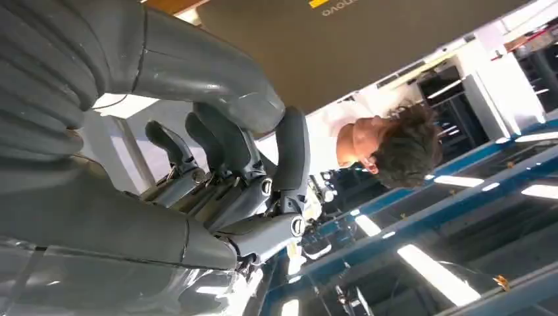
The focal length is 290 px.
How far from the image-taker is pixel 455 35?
0.309 m
